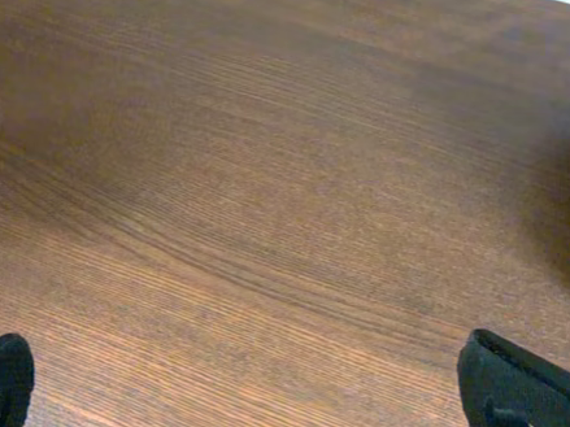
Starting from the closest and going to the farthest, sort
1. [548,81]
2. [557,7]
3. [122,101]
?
1. [122,101]
2. [548,81]
3. [557,7]

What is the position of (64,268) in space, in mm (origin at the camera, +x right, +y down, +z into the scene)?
(-154, 38, 283)

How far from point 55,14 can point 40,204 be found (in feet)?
0.696

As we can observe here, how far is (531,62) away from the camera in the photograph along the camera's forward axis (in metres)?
0.422

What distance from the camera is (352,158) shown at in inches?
13.75

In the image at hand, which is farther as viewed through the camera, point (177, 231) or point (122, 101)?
point (122, 101)

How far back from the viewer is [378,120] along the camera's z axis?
1.216 ft

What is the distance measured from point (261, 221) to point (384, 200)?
0.322 feet

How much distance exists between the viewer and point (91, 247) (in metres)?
0.292

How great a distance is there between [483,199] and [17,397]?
340 millimetres

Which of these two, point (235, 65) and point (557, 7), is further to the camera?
point (557, 7)

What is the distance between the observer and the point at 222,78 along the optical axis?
0.374 metres

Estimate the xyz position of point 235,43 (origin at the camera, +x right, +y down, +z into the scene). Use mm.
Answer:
(-47, -162, 396)

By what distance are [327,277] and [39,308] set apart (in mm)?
196

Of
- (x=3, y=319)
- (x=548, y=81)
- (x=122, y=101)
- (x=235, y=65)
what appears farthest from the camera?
(x=548, y=81)

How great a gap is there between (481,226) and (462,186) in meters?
0.036

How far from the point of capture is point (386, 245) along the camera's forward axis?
317mm

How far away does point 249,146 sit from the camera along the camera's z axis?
34.4 cm

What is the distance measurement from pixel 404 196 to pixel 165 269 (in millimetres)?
191

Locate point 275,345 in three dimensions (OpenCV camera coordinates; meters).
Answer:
(-0.006, 0.086, 0.276)

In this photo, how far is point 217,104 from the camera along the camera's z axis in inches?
14.20

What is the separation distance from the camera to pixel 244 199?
1.056 ft

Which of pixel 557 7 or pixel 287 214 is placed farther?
pixel 557 7
